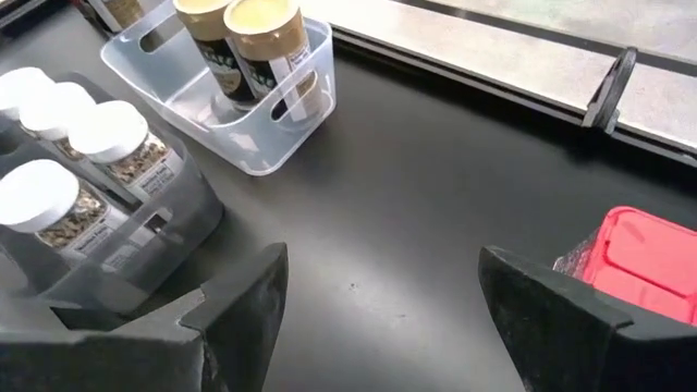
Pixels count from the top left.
Which side border of the image, left or right, has less space between it and the red lid? Format: JSON
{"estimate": "right"}
In a Ken Burns effect going from the white-topped spice jar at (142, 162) to the red lid, does the view drift right or left? Format: JSON
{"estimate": "right"}
